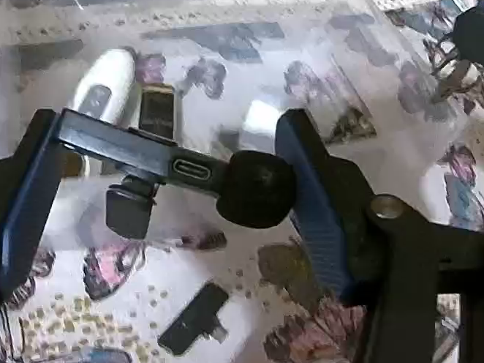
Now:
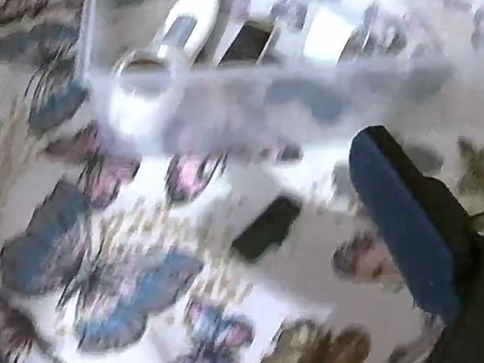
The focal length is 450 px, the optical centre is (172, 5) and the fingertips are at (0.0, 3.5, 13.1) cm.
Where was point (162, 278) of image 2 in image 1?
out of view
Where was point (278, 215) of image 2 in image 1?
[204, 305]
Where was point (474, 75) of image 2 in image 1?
[403, 135]
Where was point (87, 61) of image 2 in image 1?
out of view
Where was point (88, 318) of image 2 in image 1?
out of view
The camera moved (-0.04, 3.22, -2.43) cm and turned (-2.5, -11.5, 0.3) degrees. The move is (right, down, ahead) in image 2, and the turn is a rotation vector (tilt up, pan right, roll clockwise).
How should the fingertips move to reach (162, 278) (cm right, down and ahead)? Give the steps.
Match in image 1: out of view, so can't triangulate
Depth ≈ 18.9 cm
Right of the camera ≈ -0.5 cm
Down from the camera ≈ 13.2 cm
Offset = (right, down, depth) − fingertips = (-0.5, 13.2, 18.9) − (0.0, 3.5, 13.1) = (-0.5, 9.7, 5.8) cm
Between the fingers? no
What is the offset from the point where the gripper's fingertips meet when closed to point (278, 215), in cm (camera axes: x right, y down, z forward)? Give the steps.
Match in image 1: (204, 305)
Lens distortion: too large to triangulate
Depth ≈ 21.5 cm
Right of the camera ≈ 5.6 cm
Down from the camera ≈ 11.1 cm
Offset = (right, down, depth) − fingertips = (5.6, 11.1, 21.5) − (0.0, 3.5, 13.1) = (5.6, 7.6, 8.4) cm
Between the fingers? no
